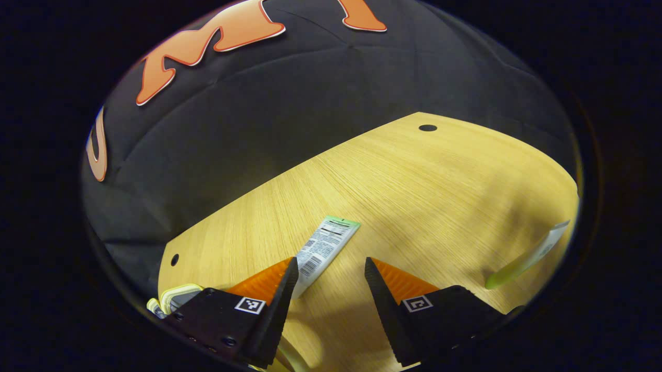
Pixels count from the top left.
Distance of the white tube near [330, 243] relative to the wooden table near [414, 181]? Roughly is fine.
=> Close to 19cm.
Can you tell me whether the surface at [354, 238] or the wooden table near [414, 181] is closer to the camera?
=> The surface at [354, 238], I think.
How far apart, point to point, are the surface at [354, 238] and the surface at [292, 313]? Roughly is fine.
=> Roughly 15cm in a straight line.
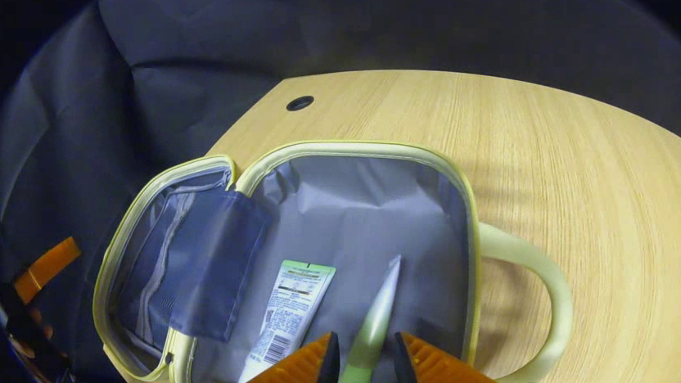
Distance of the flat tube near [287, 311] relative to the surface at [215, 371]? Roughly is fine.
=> Close to 10cm.
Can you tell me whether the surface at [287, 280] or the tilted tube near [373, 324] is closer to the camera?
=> The tilted tube near [373, 324], I think.
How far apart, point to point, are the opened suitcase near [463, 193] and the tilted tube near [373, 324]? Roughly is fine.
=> Roughly 13cm in a straight line.
